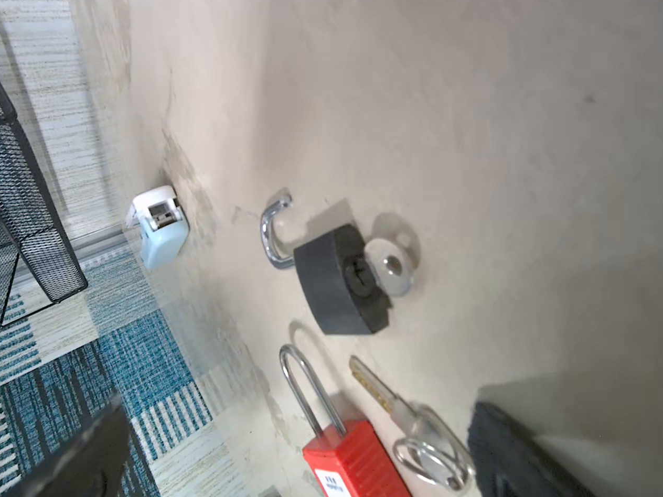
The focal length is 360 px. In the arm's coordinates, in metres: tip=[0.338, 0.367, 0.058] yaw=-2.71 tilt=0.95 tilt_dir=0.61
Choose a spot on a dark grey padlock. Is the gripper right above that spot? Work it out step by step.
Dark grey padlock: at (345, 296)
Spot straight below the gripper: (399, 348)
Gap right in the image: about -0.014 m
Gap up in the image: about 0.020 m
Image right, in the arm's axes = (cos(yaw), sin(yaw)) = (cos(-2.71), sin(-2.71)) = (-0.908, -0.418)
Image up, in the arm's axes = (-sin(yaw), cos(yaw)) = (0.418, -0.908)
Move = gap right * image right + gap up * image up = -0.014 * (-0.908, -0.418) + 0.020 * (0.418, -0.908) = (0.021, -0.012) m
Goal = tip + move = (0.338, 0.367) + (0.021, -0.012) = (0.359, 0.355) m
Distance to move = sqrt(0.021^2 + (-0.012)^2) = 0.024 m
Lined up (within 0.02 m)? 0.024 >= 0.02, so no
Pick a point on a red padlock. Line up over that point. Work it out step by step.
Red padlock: at (345, 454)
Spot straight below the gripper: (399, 348)
Gap right in the image: about -0.002 m
Gap up in the image: about -0.050 m
Image right, in the arm's axes = (cos(yaw), sin(yaw)) = (cos(-2.71), sin(-2.71)) = (-0.908, -0.418)
Image up, in the arm's axes = (-sin(yaw), cos(yaw)) = (0.418, -0.908)
Move = gap right * image right + gap up * image up = -0.002 * (-0.908, -0.418) + (-0.050) * (0.418, -0.908) = (-0.019, 0.046) m
Goal = tip + move = (0.338, 0.367) + (-0.019, 0.046) = (0.319, 0.413) m
Distance to move = sqrt((-0.019)^2 + 0.046^2) = 0.050 m
Lined up before the move (within 0.02 m)? 0.050 >= 0.02, so no
